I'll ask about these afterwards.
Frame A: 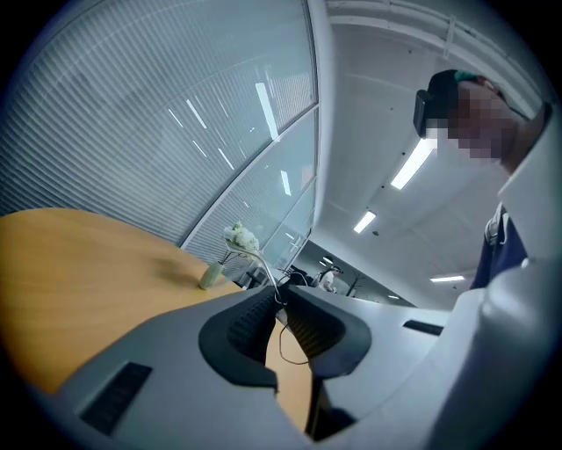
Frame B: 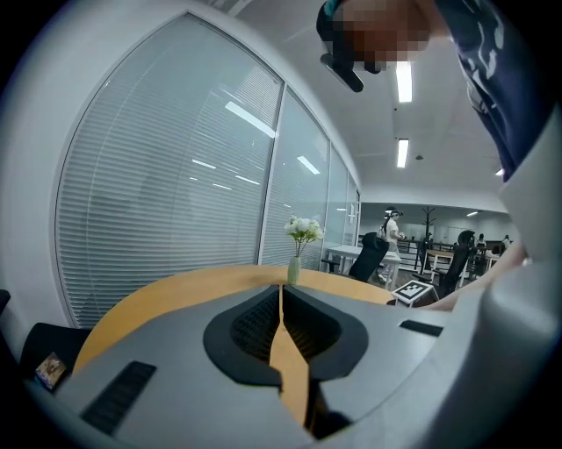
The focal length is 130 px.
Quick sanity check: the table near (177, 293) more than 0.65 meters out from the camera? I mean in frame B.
no
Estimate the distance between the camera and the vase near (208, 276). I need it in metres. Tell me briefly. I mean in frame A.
It's 0.46 meters away.
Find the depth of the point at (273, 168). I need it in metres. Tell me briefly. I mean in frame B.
Maybe 0.91 meters.
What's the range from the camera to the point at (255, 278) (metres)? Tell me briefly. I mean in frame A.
It's 1.63 meters away.
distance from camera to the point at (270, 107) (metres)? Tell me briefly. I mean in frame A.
The camera is 0.68 meters from the point at (270, 107).
